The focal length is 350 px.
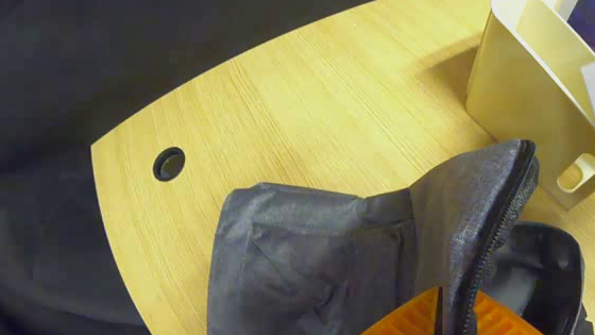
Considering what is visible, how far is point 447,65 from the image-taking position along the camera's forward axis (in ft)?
1.555

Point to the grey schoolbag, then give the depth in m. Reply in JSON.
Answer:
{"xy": [322, 269], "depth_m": 0.342}

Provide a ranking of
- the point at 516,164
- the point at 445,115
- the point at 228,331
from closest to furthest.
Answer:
the point at 516,164 → the point at 228,331 → the point at 445,115

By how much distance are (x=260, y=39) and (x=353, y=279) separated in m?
0.454

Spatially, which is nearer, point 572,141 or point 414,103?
point 572,141

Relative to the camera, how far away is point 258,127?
49.2cm

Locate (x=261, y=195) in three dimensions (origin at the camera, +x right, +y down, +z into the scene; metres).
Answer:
(-0.043, 0.035, 0.399)

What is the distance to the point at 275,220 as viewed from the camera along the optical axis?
1.250ft

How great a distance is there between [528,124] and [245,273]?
14.73 inches

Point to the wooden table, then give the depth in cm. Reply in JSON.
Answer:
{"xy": [279, 109], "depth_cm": 49.8}

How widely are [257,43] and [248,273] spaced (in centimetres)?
41.9

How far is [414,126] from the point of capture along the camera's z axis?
1.425 feet

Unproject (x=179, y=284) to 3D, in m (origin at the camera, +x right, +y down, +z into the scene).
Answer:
(-0.173, 0.165, 0.412)

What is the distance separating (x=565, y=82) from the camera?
298 millimetres

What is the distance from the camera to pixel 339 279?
0.333m

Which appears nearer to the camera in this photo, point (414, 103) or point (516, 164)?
point (516, 164)

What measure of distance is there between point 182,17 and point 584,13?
1.758 ft

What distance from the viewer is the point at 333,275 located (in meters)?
0.336

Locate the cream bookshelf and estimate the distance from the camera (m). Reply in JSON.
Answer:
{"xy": [519, 89], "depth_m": 0.300}

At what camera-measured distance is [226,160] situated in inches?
18.86
